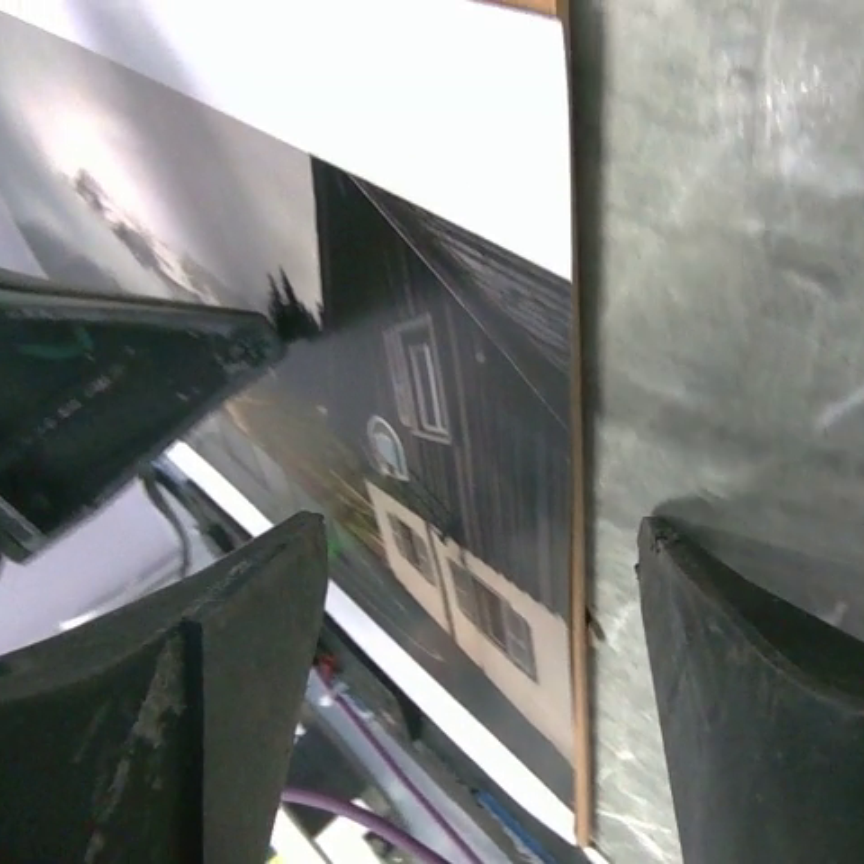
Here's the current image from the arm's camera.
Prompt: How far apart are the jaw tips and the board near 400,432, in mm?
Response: 64 mm

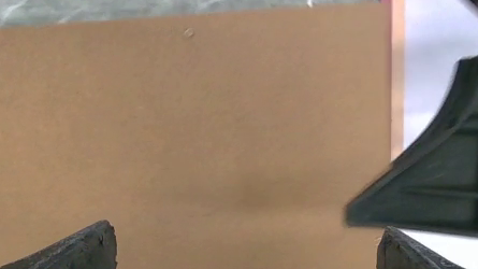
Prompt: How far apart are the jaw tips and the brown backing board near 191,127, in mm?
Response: 148 mm

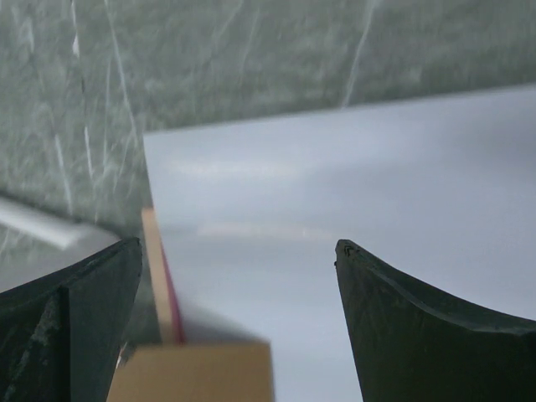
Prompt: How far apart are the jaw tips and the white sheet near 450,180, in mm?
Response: 146 mm

